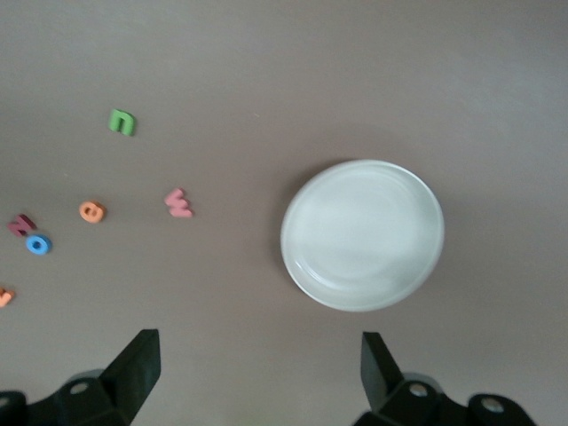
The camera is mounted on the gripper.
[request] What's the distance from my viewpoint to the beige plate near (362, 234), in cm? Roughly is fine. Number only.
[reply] 44
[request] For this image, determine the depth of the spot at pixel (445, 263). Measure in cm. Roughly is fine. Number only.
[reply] 46
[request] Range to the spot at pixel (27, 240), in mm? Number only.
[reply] 428
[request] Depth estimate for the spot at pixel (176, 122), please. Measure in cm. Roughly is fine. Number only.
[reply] 39
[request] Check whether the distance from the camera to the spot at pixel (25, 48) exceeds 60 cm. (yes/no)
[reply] no
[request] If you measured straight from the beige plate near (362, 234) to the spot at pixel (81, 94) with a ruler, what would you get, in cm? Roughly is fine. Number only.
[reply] 37
